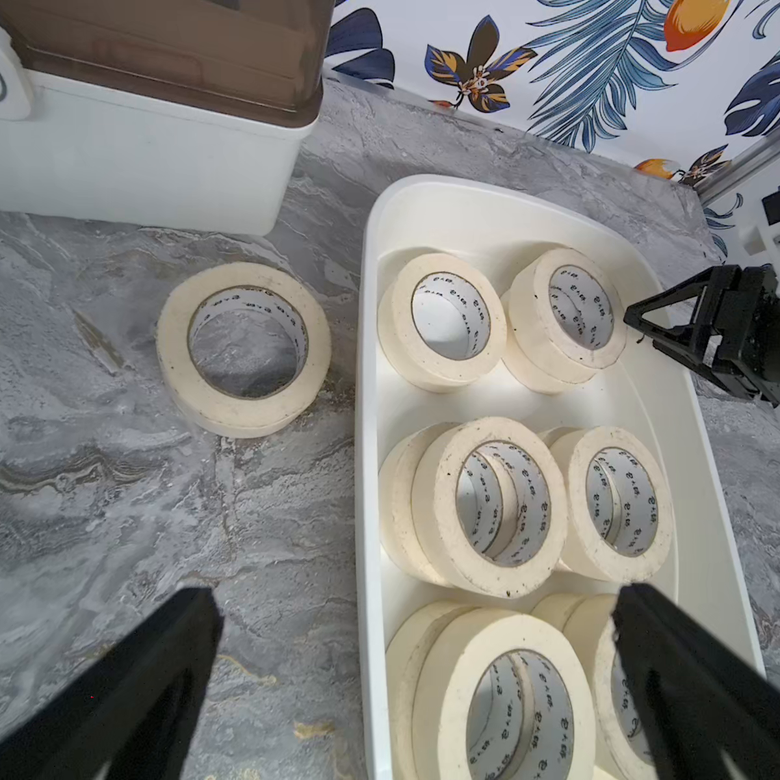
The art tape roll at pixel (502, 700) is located 30.2 centimeters from the end effector's fingertips.
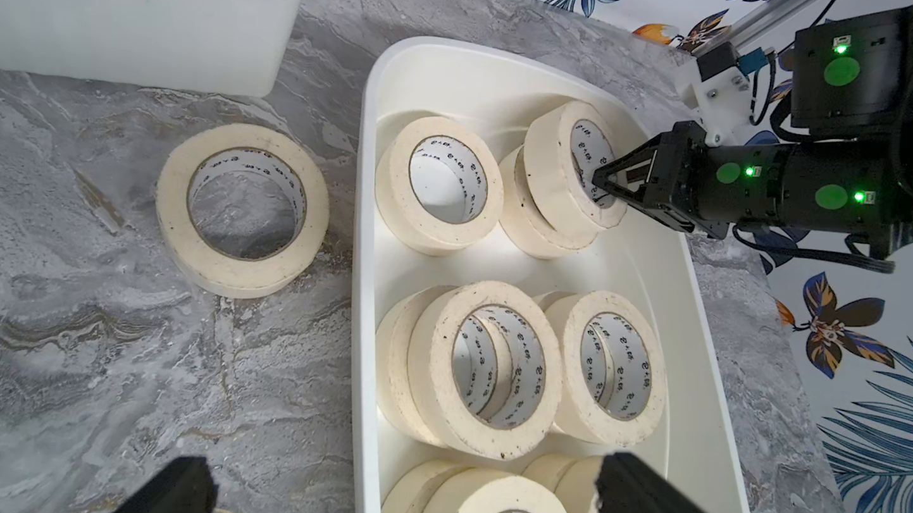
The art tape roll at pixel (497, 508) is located 22.0 centimeters from the end effector's fingertips.
